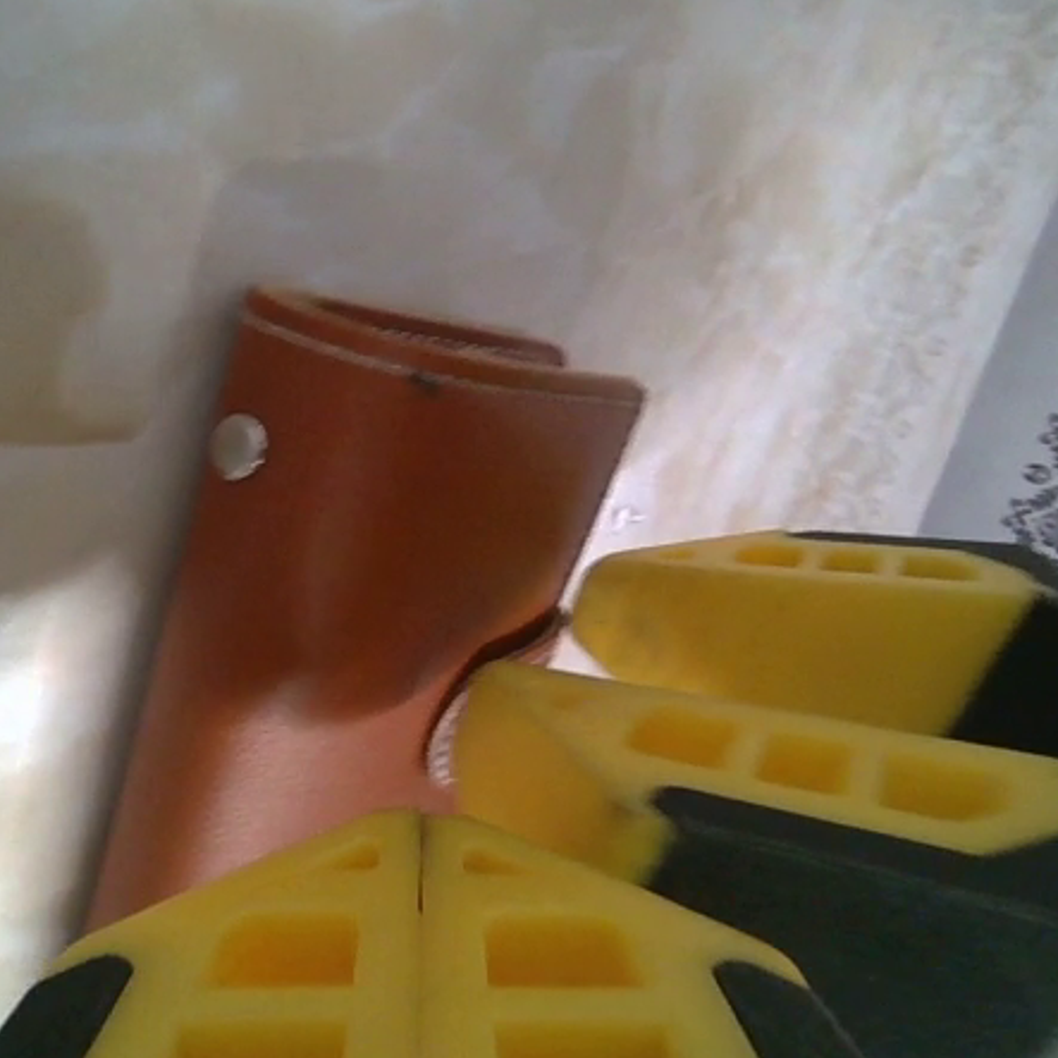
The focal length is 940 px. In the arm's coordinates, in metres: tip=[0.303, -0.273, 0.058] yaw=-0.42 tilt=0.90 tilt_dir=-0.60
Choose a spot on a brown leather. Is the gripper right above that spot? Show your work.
Brown leather: pixel (395, 550)
Going straight down, the gripper lands at: (258, 743)
Offset right in the image ≈ 0.019 m
Offset up in the image ≈ 0.018 m
Image right, in the arm's axes = (cos(yaw), sin(yaw)) = (cos(-0.42), sin(-0.42)) = (0.913, -0.408)
Image up, in the arm's axes = (-sin(yaw), cos(yaw)) = (0.408, 0.913)
Move = offset right × image right + offset up × image up = 0.019 × (0.913, -0.408) + 0.018 × (0.408, 0.913) = (0.025, 0.009) m
Goal = tip + move = (0.303, -0.273) + (0.025, 0.009) = (0.328, -0.264) m
Length of the move = √(0.025² + 0.009²) = 0.027 m
Lined up (within 0.02 m)? 0.027 ≥ 0.02, so no
